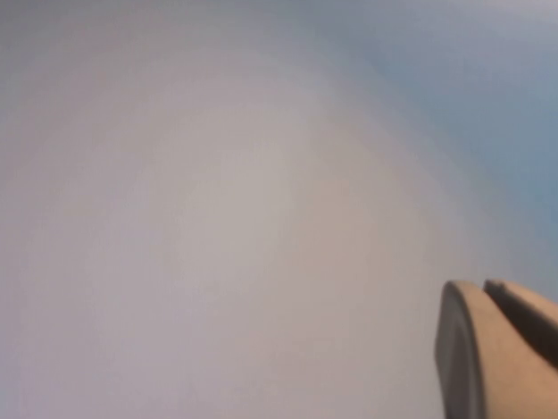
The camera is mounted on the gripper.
Estimate the camera's range to point <547, 322>. [meters] No need to be exact. Answer in JSON.
Answer:
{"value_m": 0.09}
Quick one: depth of point <447, 382>? [meters] No need to be exact. Answer in JSON.
Answer:
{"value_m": 0.11}
how far point <514, 378> from point <510, 305>
[meters] No need to be exact. Answer in JSON.
Answer:
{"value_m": 0.03}
What's the range from the camera to point <510, 305>? [meters] No need to be exact. Answer in JSON.
Answer:
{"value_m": 0.10}
